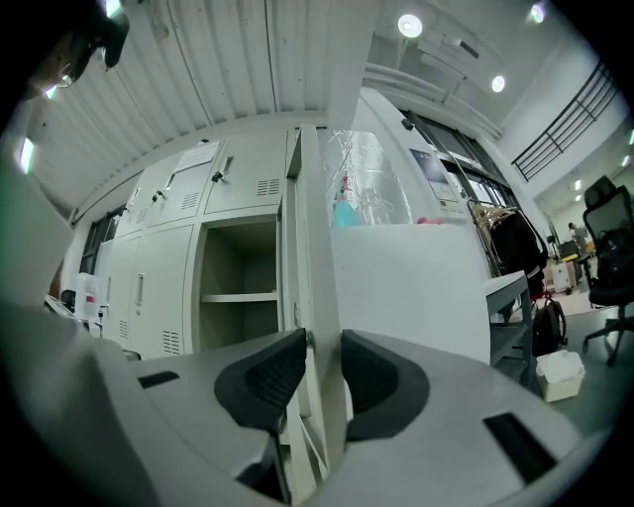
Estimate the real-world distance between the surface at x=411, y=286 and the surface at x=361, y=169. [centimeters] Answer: 53.9
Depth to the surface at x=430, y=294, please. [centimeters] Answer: 31.2
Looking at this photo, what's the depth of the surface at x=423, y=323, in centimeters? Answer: 29.1
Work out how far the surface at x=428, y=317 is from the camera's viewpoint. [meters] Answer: 0.296
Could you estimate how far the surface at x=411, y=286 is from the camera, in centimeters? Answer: 31.5
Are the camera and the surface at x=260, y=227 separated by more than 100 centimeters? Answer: no
